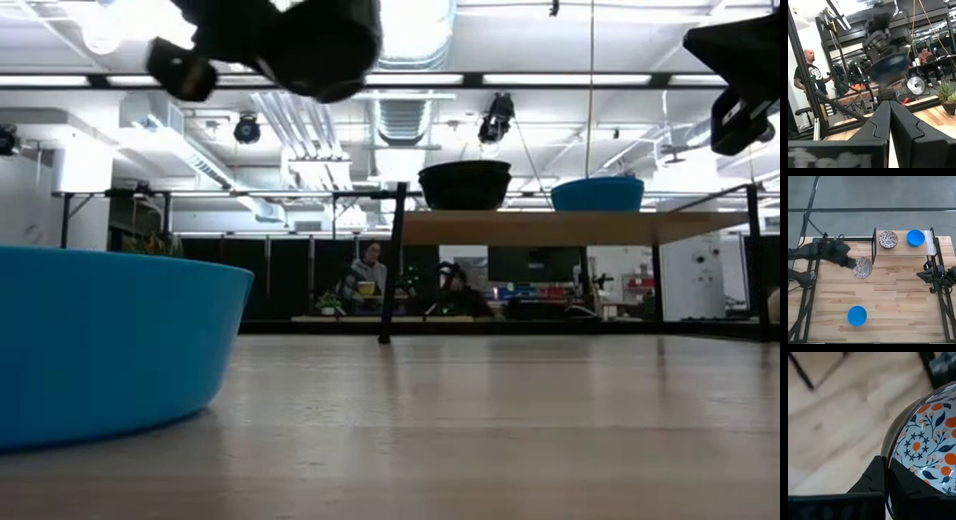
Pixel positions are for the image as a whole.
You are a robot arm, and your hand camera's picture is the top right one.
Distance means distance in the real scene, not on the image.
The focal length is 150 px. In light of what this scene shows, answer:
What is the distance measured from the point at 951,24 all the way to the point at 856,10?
8.883 ft

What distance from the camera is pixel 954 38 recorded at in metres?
4.269

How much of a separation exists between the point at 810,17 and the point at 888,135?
4330mm

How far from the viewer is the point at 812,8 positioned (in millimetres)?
3635

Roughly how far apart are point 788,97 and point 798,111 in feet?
1.539

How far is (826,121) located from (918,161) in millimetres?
823

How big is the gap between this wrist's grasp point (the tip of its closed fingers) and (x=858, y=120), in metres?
0.715

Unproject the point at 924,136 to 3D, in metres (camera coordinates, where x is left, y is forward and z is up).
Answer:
(-0.021, 0.060, -0.021)

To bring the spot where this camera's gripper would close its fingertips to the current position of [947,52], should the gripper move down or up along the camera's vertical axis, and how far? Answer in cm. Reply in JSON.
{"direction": "up", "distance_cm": 94.6}

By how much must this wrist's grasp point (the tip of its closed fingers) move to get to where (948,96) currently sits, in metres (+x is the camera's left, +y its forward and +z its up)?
(-0.308, 0.517, -0.036)

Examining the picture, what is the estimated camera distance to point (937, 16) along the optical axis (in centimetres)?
426.6

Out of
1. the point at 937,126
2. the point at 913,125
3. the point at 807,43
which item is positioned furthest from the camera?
the point at 807,43

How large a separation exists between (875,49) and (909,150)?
0.415 meters

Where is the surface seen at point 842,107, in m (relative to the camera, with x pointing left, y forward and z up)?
(0.157, 0.805, -0.121)

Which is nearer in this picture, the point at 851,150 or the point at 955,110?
the point at 851,150

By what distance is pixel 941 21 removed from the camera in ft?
13.994

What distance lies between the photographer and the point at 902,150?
77 millimetres

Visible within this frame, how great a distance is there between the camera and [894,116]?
0.087 metres

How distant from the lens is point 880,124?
70mm

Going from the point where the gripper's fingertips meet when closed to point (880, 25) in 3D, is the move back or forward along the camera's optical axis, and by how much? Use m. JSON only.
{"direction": "forward", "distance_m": 0.386}

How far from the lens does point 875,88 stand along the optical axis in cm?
193.3

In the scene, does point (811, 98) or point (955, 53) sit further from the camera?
point (955, 53)

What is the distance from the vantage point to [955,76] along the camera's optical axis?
4357 mm

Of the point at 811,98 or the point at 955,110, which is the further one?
the point at 811,98

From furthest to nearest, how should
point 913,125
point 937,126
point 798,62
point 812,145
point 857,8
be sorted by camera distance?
point 857,8, point 798,62, point 937,126, point 913,125, point 812,145

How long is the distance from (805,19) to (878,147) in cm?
434.2

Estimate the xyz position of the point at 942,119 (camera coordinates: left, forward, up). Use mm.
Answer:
(-287, 606, -145)
